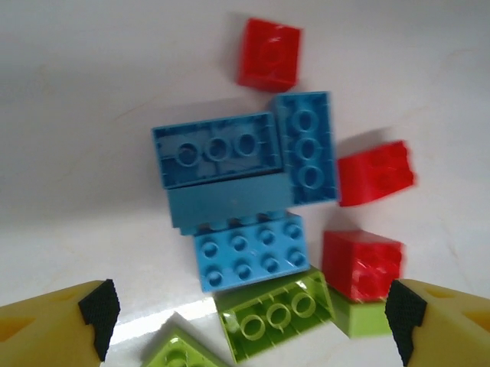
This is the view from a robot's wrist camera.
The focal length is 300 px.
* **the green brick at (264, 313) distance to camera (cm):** 17.2
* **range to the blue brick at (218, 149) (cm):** 16.1
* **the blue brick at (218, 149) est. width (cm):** 3.2
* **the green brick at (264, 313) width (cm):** 3.5
